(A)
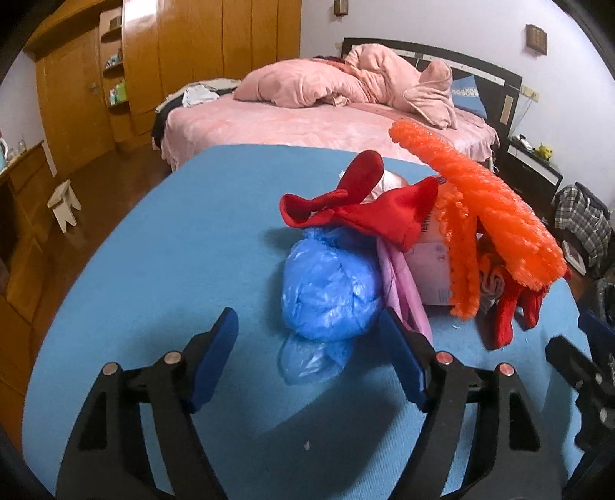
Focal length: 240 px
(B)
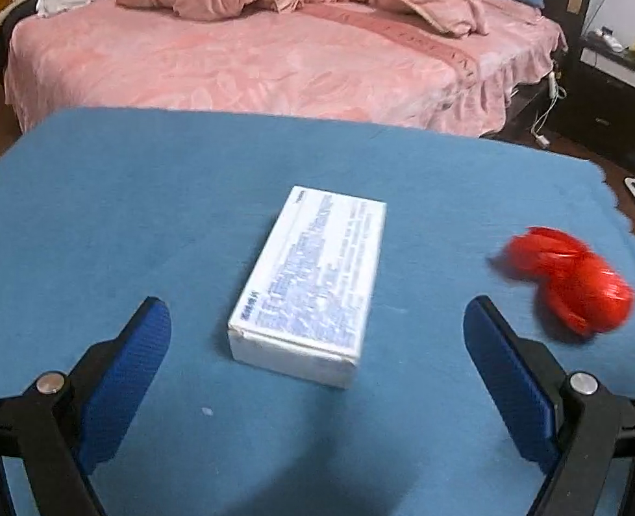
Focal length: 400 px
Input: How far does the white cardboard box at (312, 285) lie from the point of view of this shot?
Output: About 7.1 inches from the camera.
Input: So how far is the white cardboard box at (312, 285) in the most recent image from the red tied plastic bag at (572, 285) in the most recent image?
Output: Roughly 5.8 inches.
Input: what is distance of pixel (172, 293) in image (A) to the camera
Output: Roughly 6.2 inches.
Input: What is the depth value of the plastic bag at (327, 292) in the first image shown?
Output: Close to 4.7 inches.
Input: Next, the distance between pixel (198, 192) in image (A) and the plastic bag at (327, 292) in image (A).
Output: It's about 8.5 inches.
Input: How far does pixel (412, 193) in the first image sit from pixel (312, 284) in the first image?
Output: 2.9 inches or so.
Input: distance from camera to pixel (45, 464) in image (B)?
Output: Roughly 1.9 inches from the viewpoint.
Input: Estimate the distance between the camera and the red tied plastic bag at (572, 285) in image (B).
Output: 7.6 inches.
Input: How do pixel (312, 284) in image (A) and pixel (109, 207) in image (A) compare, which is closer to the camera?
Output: Looks like pixel (312, 284) in image (A).
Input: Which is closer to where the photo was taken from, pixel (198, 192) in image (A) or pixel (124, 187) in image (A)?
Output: Pretty sure it's pixel (198, 192) in image (A).
